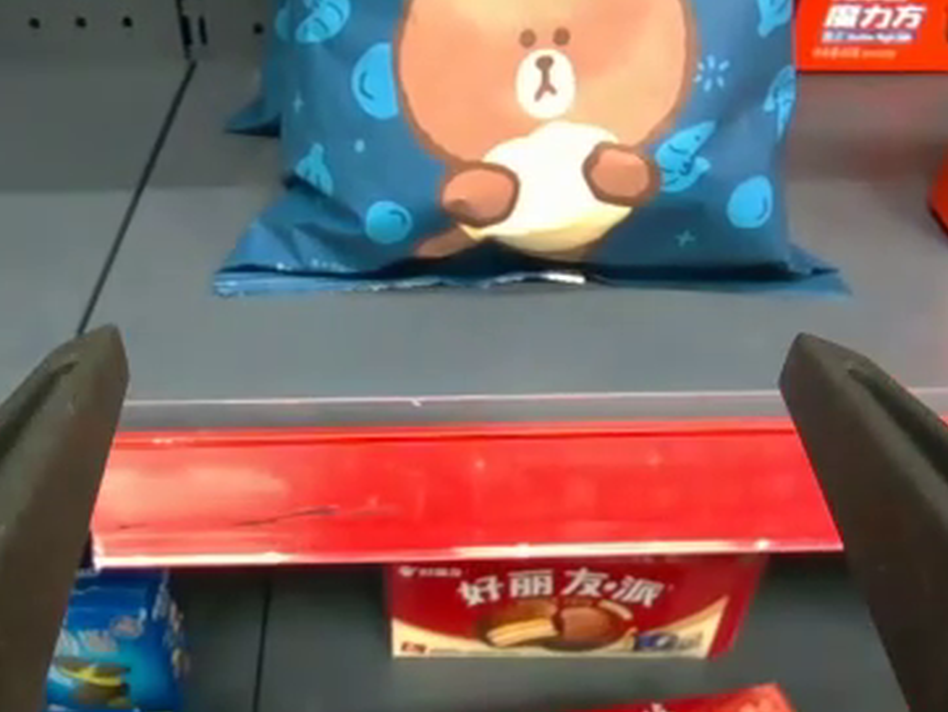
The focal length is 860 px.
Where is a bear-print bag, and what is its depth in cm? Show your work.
Position in the image: (535, 85)
Edge pixels: (279, 103), (795, 98)
Size in the image = √((795 − 279)² + (103 − 98)²) = 516 px
True size ≈ 16.3 cm
Distance from the camera = focal length × true size ÷ size in the image = 860 × 16.3 ÷ 516 = 27.2 cm
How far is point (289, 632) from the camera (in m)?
0.650
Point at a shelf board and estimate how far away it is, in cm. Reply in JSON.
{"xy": [346, 697], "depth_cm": 61.2}
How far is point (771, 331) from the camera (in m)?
0.277
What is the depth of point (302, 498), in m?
0.252
